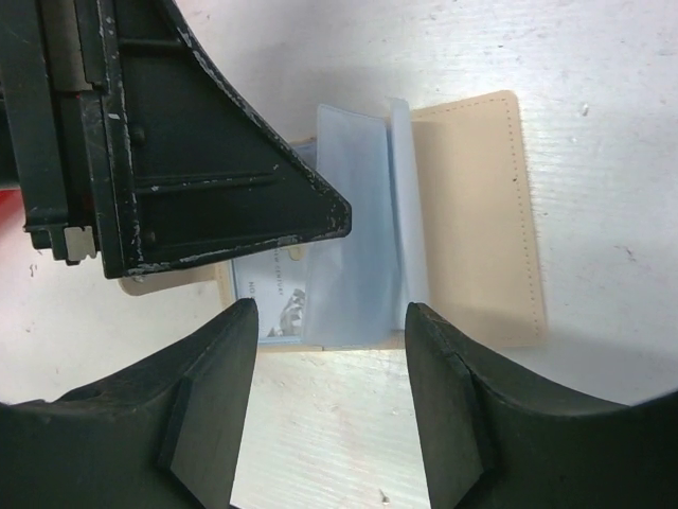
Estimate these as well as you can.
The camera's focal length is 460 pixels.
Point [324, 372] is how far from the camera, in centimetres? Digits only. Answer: 23.2
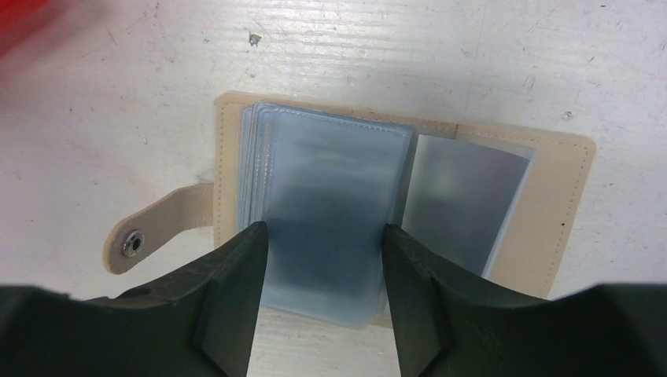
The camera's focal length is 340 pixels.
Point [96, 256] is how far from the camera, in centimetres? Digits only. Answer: 17.9
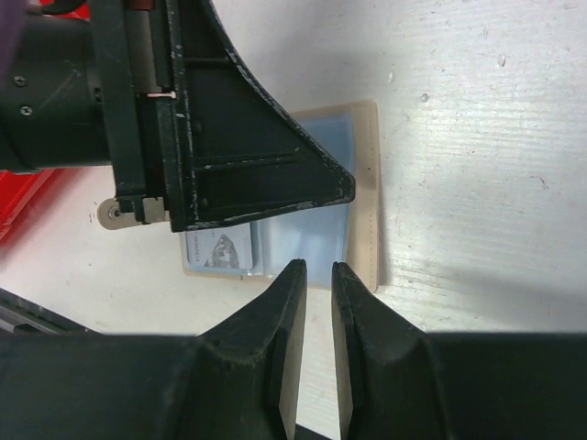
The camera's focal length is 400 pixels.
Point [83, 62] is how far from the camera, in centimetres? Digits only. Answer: 14.1
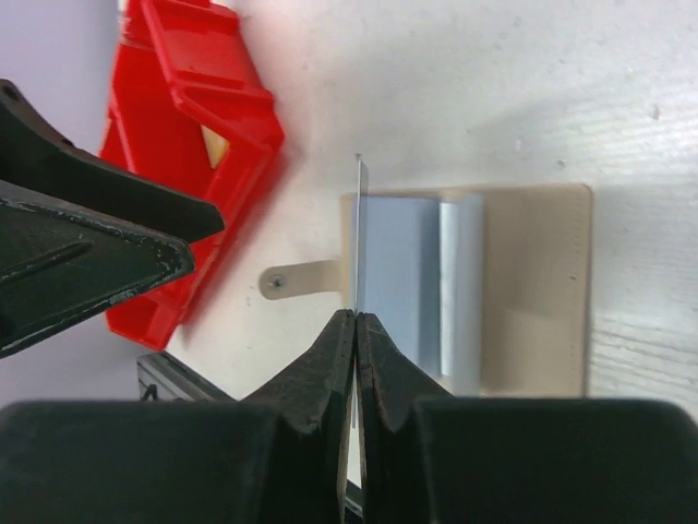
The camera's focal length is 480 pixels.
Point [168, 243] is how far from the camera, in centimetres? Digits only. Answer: 17.3
